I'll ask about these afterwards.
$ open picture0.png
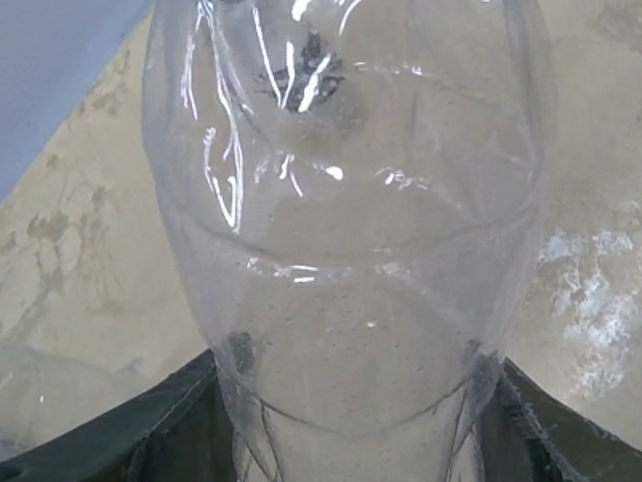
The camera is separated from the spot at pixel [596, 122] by 36 centimeters.
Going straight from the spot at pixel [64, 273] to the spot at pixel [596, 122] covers 42 centimeters.
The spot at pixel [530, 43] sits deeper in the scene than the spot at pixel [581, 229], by 6 centimeters.
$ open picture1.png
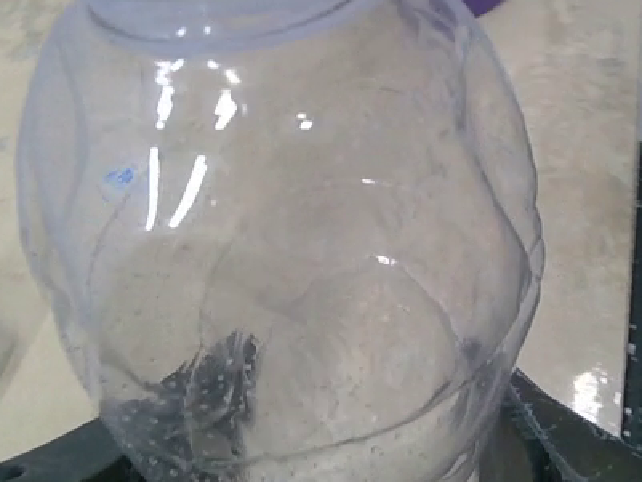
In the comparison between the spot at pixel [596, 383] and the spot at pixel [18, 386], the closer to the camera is the spot at pixel [596, 383].
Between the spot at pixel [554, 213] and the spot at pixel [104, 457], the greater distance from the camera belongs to the spot at pixel [554, 213].
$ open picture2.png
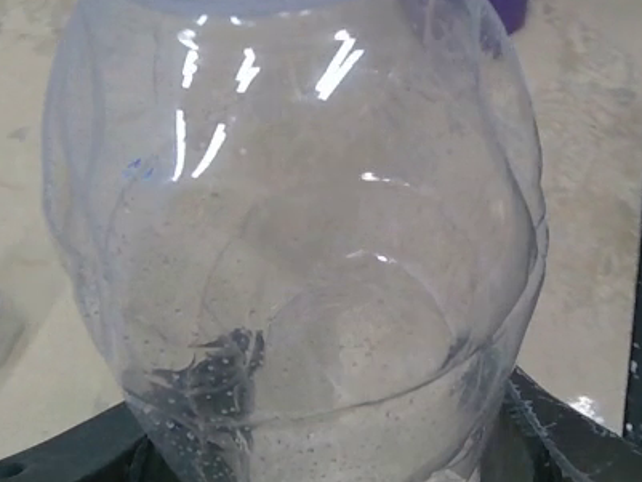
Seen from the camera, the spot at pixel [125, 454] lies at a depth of 8 centimeters.
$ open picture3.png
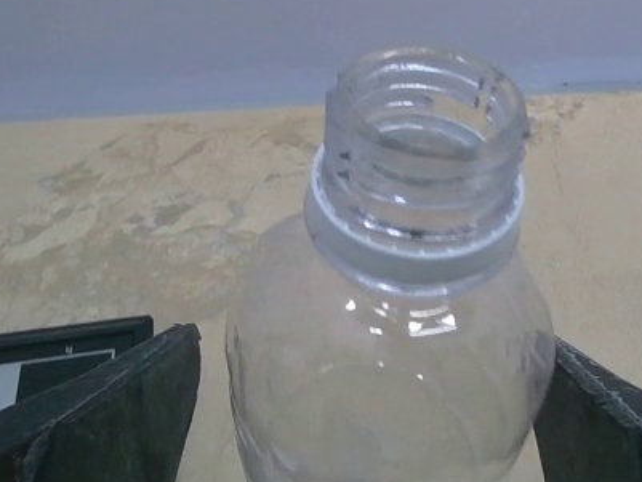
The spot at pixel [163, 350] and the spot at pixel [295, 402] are 4 centimeters apart.
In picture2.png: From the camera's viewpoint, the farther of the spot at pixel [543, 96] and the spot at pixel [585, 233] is the spot at pixel [543, 96].
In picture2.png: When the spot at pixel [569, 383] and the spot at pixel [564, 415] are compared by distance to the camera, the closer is the spot at pixel [564, 415].
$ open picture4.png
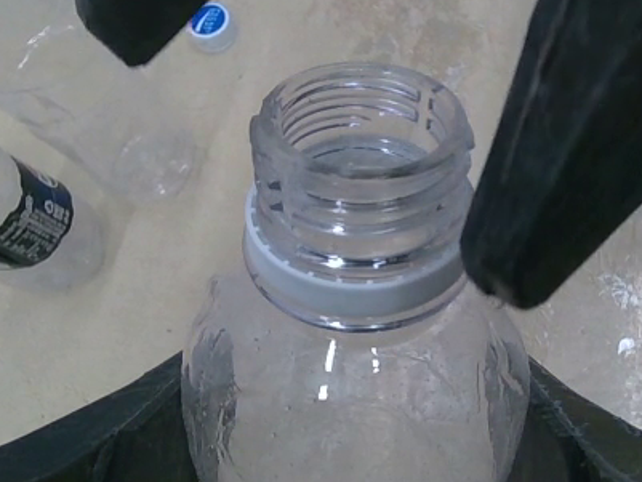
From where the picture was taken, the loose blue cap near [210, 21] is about 43 centimeters away.
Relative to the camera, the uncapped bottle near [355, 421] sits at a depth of 8 centimeters.
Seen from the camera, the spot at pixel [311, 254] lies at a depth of 7 centimeters.
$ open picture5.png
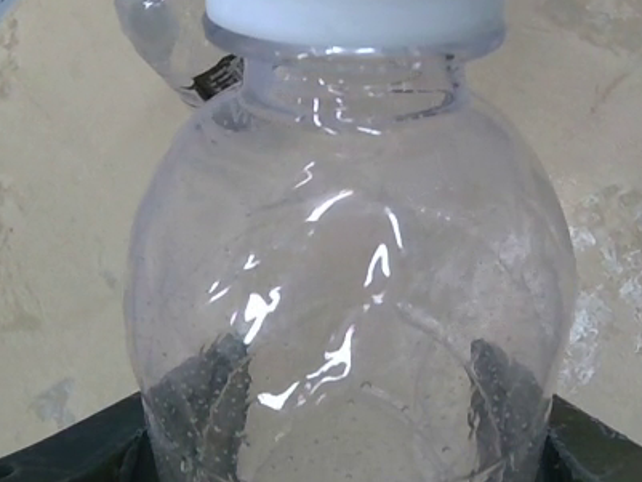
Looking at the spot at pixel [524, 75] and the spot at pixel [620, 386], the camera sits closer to the spot at pixel [620, 386].
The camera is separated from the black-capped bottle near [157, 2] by 31 centimeters.
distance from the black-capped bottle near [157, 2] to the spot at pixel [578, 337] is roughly 27 centimeters
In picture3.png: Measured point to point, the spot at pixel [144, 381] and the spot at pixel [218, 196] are 25 centimeters apart.
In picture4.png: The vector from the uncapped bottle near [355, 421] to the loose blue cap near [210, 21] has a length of 39 centimeters.
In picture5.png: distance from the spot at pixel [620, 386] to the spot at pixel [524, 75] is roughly 20 centimeters
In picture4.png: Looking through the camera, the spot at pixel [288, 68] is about 42 centimeters away.
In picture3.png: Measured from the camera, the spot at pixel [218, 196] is 37 centimeters away.
